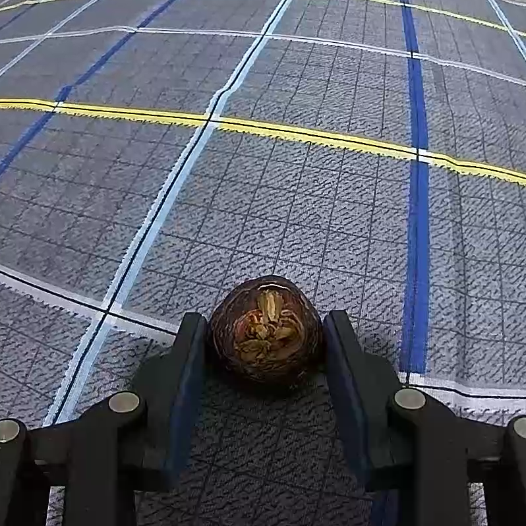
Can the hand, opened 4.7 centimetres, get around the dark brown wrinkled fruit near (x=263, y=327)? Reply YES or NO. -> YES
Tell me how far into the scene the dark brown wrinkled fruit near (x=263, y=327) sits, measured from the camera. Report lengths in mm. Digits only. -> 107
